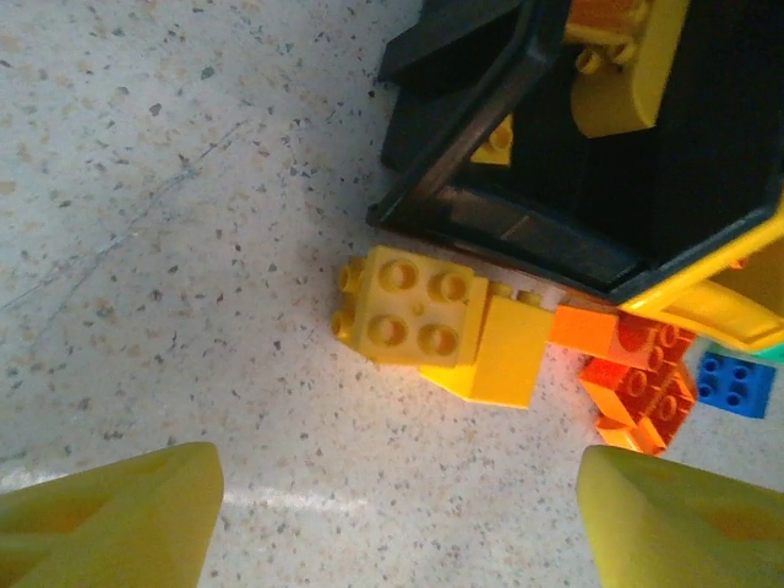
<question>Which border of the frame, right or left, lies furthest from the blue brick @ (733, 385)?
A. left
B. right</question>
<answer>A. left</answer>
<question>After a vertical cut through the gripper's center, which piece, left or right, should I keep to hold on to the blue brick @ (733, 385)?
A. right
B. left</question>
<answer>A. right</answer>
